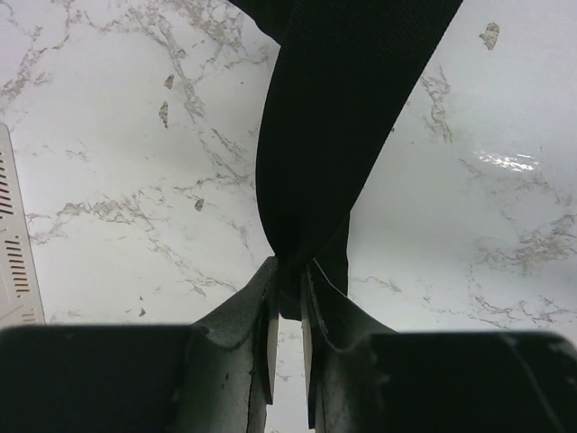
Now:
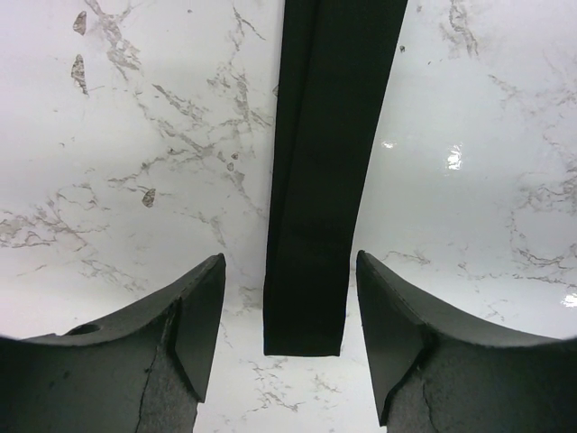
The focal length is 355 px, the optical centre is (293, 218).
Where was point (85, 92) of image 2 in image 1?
[166, 126]
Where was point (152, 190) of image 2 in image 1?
[202, 200]
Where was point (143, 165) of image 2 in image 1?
[198, 181]
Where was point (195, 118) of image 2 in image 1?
[237, 155]
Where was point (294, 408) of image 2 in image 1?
[285, 378]
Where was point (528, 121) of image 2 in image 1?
[489, 198]
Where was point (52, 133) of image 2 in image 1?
[141, 150]
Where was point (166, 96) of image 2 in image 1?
[219, 137]
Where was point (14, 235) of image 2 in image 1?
[108, 213]
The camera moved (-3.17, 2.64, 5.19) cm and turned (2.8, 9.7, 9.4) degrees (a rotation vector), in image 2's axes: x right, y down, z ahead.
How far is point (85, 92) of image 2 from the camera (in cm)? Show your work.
Match in image 1: (166, 126)
Lens distortion: small
Without the rotation = (166, 126) rotated by (-2.8, -9.7, -9.4) degrees = (82, 166)
Parallax in y = 166 - 92 = 74 px
Pixels from centre = 166 - 218 = -52 px
Depth = (focal length × move down - pixels from centre × move ahead) / parallax = (355 × 2.64 - (-52) × 5.19) / 74 = (937.2 - (-269.88)) / 74 = 1207.08 / 74 = 16.3 cm
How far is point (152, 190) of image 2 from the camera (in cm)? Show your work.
Match in image 1: (202, 200)
Lens distortion: small
Without the rotation = (202, 200) rotated by (-2.8, -9.7, -9.4) degrees = (134, 238)
Parallax in y = 238 - 190 = 48 px
Pixels from centre = 238 - 218 = 20 px
Depth = (focal length × move down - pixels from centre × move ahead) / parallax = (355 × 2.64 - 20 × 5.19) / 48 = (937.2 - 103.8) / 48 = 833.4 / 48 = 17.4 cm
